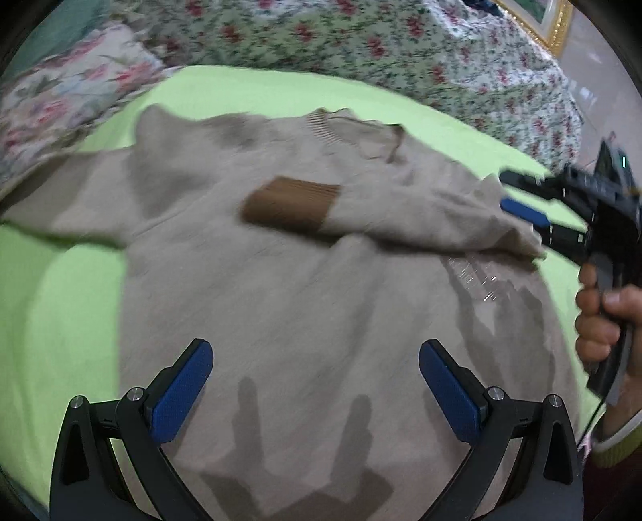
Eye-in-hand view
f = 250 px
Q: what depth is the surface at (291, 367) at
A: 5.7 in
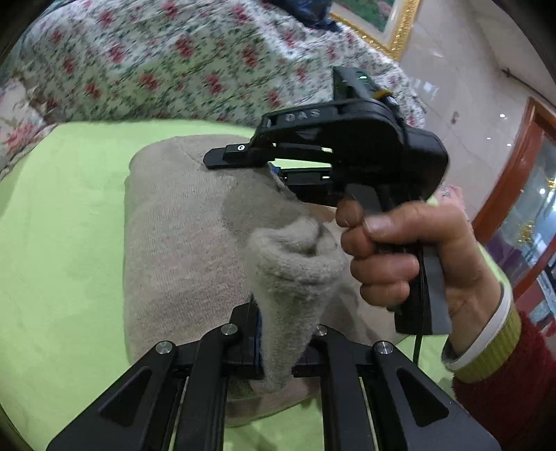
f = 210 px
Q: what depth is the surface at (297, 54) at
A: 14.9 in
